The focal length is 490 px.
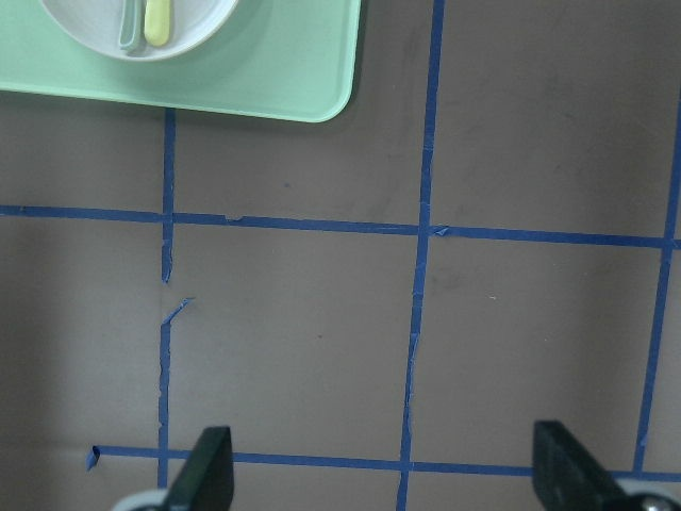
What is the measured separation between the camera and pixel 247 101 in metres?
0.454

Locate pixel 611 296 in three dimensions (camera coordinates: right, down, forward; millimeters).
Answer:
(261, 38, 478)

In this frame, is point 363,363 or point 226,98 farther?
point 363,363

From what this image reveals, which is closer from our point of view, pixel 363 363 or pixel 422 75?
pixel 422 75

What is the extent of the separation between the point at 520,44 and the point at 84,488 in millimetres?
605

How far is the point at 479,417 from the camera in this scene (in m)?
0.491

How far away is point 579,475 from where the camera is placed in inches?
4.61

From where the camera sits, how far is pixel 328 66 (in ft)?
1.479

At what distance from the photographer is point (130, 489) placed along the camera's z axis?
498mm

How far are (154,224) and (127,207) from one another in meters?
0.030

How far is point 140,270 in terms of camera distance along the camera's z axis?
473mm

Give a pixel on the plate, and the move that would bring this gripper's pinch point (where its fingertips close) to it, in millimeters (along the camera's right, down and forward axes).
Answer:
[203,22], offset (-138, -271, 287)

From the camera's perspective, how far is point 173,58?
0.450 meters

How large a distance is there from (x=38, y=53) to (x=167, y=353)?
11.91 inches

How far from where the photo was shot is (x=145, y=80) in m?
0.452

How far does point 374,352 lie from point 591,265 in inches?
8.87

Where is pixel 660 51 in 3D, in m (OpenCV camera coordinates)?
(0.293, -0.190, 0.452)
